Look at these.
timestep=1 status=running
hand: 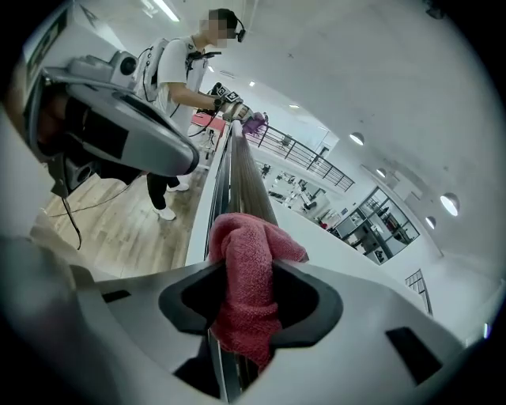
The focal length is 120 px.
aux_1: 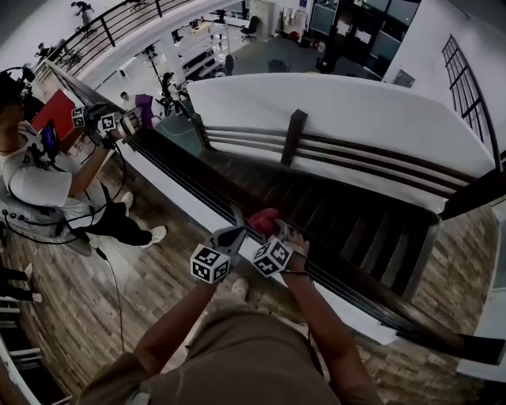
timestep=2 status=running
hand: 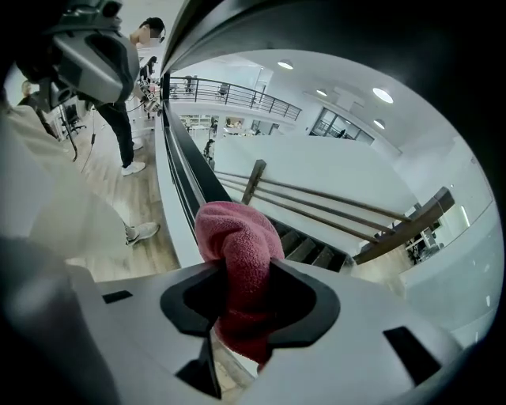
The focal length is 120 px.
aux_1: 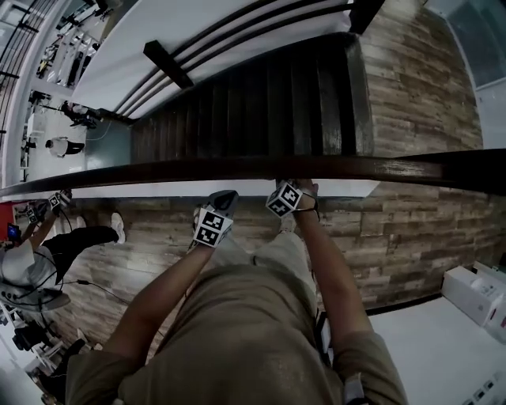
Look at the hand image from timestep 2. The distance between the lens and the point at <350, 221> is 1.22m.
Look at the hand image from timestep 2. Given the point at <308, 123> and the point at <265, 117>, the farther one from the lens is the point at <308, 123>.
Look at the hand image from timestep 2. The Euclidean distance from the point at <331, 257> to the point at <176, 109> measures 6.16m.
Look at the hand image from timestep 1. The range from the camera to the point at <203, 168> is 2.12m.
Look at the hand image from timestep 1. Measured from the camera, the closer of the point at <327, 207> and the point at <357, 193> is the point at <357, 193>.
